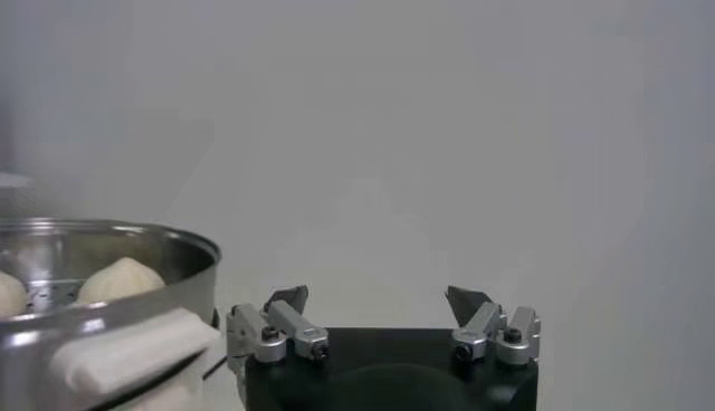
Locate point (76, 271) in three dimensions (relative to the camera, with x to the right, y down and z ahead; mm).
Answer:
(-335, 73, 432)

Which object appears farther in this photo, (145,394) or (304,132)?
(304,132)

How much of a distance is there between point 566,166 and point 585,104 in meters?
0.07

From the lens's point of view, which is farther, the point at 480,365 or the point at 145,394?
the point at 145,394

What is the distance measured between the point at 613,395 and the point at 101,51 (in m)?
1.08

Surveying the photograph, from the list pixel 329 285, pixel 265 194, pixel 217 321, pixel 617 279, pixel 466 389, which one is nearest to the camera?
pixel 466 389

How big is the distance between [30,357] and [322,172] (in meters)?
0.40

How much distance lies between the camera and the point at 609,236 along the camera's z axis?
398mm

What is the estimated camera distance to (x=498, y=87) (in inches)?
17.31

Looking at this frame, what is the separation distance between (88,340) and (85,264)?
0.28 m

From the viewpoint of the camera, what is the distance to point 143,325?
24.3 centimetres

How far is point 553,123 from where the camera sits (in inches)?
16.31

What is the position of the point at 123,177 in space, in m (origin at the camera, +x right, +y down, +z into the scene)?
(-0.500, -0.069, 0.772)

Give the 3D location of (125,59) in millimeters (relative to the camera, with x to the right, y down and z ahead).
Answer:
(-489, -311, 761)

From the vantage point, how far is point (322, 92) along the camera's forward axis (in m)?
0.56

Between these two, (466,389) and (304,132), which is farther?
(304,132)

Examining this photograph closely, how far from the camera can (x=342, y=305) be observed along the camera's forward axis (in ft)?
1.79

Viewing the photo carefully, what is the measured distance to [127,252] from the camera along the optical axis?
1.432 ft

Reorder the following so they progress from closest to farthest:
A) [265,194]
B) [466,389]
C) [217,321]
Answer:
[466,389]
[217,321]
[265,194]

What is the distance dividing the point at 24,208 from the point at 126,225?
2.567 feet

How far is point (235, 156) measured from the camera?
0.63 metres

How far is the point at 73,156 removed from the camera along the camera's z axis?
2.796 ft

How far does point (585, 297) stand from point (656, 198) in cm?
12.7
